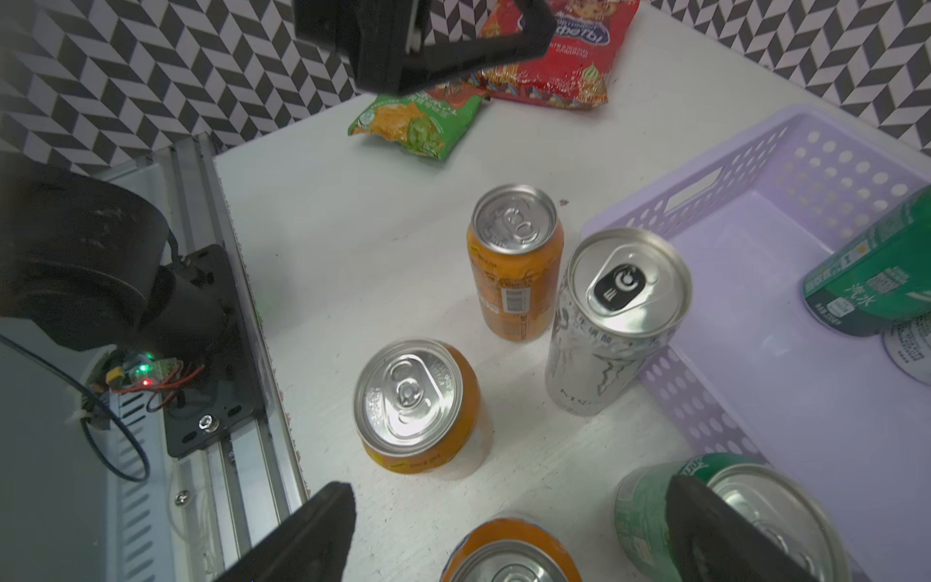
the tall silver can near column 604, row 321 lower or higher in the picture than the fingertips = higher
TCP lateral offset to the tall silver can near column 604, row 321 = 47 mm right
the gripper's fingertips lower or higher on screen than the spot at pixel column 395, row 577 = higher
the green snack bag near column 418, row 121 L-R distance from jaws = 85 mm left
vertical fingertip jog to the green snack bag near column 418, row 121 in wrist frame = 97 mm up
